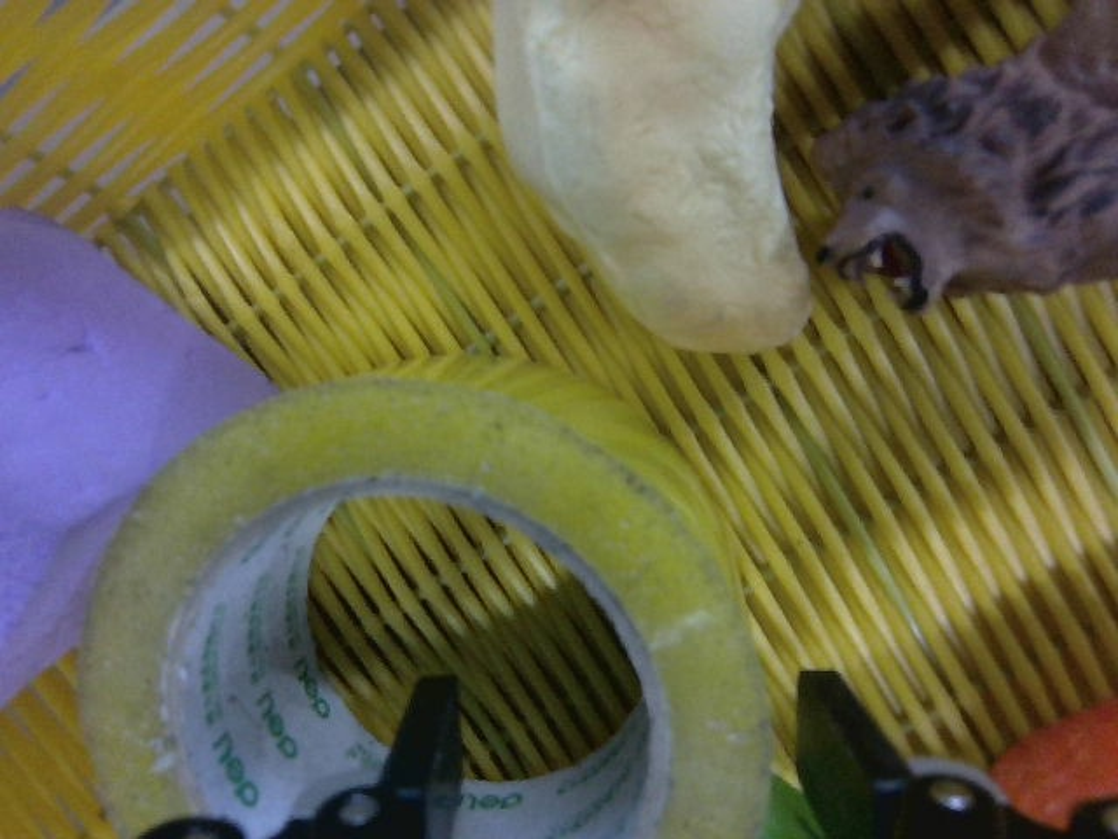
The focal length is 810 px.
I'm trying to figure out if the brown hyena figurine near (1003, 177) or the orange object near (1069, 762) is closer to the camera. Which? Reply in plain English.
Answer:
The brown hyena figurine is the nearer one.
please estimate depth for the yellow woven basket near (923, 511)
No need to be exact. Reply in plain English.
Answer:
Somewhere near 0.16 m.
